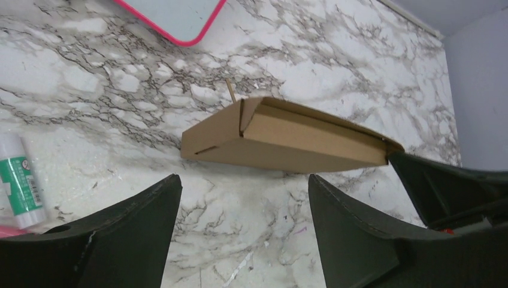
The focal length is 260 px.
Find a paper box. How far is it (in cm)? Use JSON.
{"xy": [267, 133], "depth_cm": 20.3}
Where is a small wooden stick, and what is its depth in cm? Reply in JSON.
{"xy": [228, 83], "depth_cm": 35.7}
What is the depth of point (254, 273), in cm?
33.1
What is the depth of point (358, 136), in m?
0.27
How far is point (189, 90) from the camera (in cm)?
32.8
